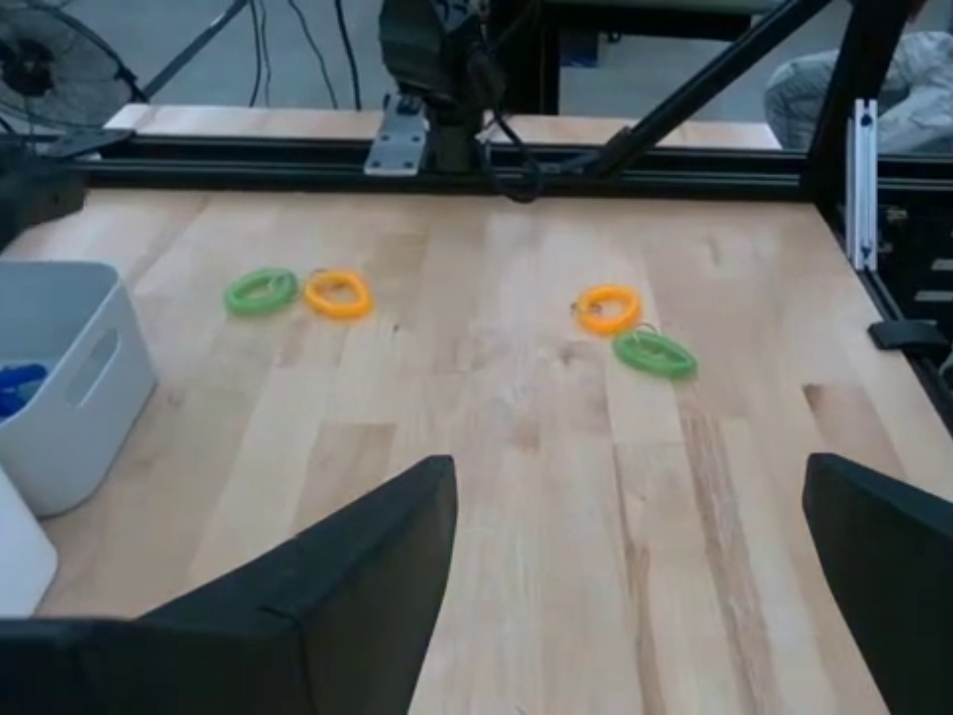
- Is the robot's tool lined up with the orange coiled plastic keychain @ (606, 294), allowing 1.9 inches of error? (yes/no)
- No.
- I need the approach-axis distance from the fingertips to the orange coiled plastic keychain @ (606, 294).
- Roughly 15.9 inches.
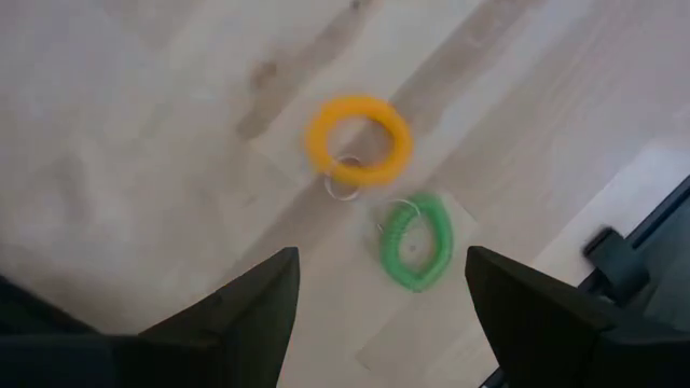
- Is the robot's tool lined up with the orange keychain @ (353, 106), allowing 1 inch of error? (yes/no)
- No.
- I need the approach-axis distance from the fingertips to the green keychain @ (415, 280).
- Roughly 3.6 inches.
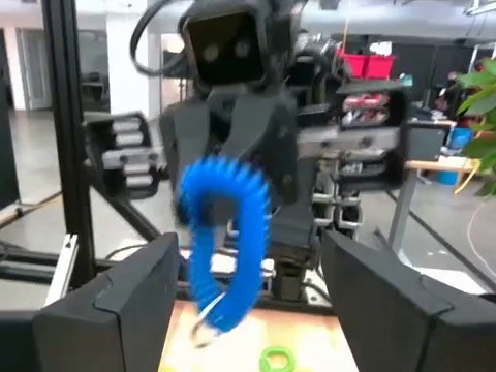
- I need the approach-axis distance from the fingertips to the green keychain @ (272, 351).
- Roughly 10.5 inches.
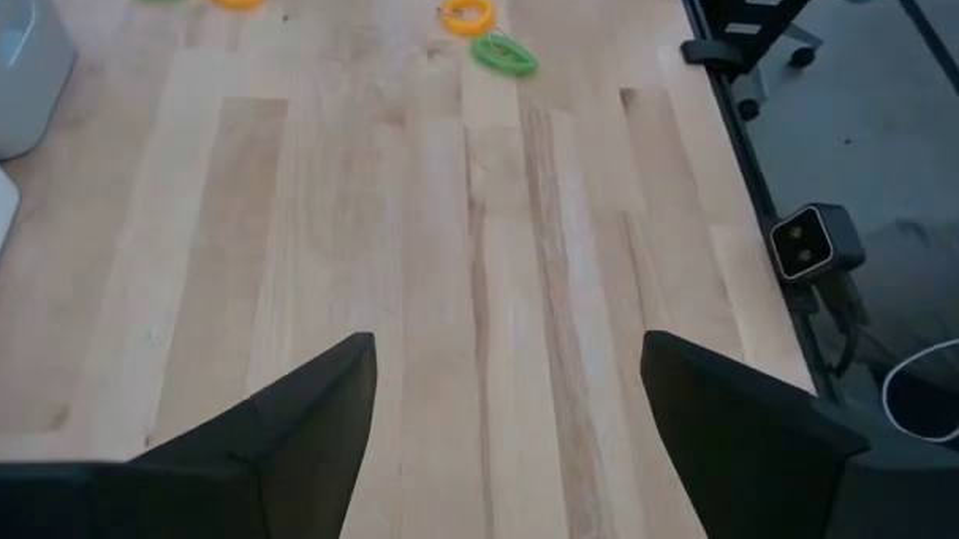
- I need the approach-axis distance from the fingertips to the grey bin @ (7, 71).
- Roughly 9.6 inches.
